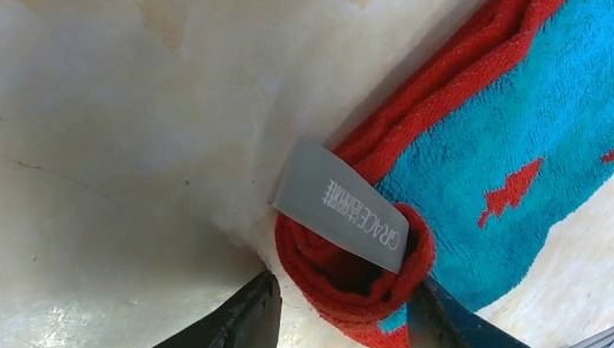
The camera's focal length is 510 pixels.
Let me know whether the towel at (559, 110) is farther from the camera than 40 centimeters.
nope
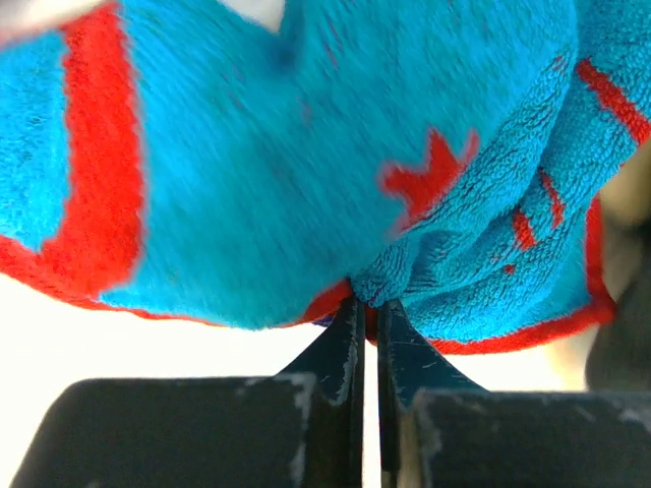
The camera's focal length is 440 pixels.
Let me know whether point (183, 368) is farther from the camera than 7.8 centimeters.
yep
